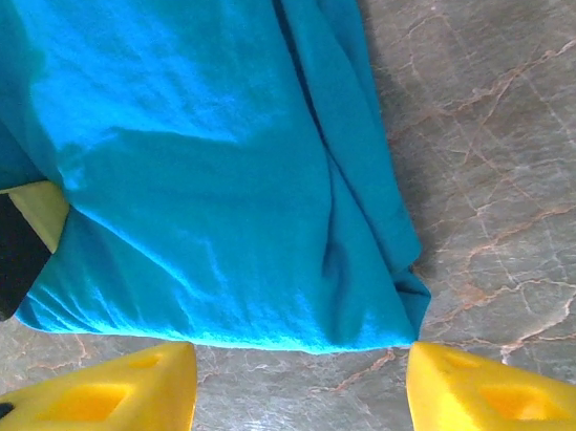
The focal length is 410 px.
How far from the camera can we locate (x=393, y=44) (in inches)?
5.34

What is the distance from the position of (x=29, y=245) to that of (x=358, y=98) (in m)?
0.16

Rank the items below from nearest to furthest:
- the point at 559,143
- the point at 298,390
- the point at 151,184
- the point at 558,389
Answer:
the point at 558,389
the point at 559,143
the point at 151,184
the point at 298,390

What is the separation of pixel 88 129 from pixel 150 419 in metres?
0.15

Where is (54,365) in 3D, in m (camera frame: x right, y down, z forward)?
(-0.183, 0.117, 0.327)

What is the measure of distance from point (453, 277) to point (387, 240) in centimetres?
3.5

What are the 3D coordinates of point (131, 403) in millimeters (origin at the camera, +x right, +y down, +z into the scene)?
(-25, 30, 66)

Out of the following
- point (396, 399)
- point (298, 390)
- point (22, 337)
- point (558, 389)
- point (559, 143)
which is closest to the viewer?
point (558, 389)

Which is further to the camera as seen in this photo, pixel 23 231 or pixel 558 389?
pixel 23 231

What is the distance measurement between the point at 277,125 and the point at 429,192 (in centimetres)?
6.1

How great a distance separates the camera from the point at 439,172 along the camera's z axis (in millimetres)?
147

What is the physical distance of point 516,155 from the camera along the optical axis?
0.13 meters

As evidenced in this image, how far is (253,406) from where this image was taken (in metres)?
0.25

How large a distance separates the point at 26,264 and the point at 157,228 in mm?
70

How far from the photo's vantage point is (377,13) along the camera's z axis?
13.4 cm

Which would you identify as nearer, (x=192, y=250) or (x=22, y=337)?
(x=192, y=250)

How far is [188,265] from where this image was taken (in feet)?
0.57

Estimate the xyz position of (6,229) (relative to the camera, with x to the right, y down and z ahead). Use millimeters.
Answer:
(-125, 6, 185)

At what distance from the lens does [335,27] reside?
13.5cm

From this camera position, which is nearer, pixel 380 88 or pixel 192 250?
pixel 380 88

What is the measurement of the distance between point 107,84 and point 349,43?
9.7 cm

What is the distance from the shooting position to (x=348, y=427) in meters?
0.22

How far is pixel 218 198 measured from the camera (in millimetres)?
162
